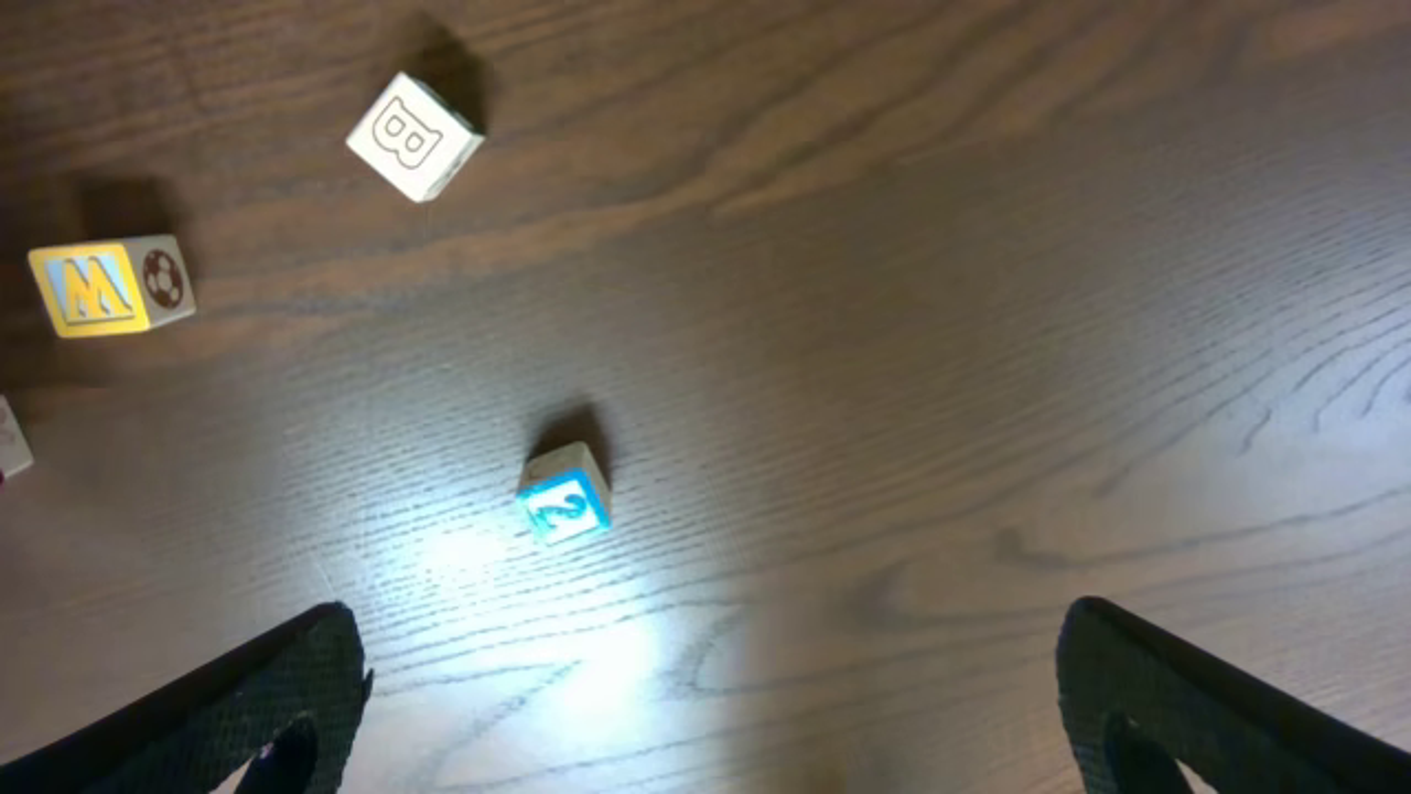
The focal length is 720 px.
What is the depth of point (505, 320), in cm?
28.8
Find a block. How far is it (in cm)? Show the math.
Location: (413, 140)
Endpoints: (384, 174), (443, 103)
Span in pixels = √((443 − 384)² + (174 − 103)²) = 92 px
Real span ≈ 3.1 cm
Distance from the camera = focal length × real span ÷ span in pixels = 720 × 3.1 ÷ 92 = 24.3 cm
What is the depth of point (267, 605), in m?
0.31
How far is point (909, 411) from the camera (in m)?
0.32
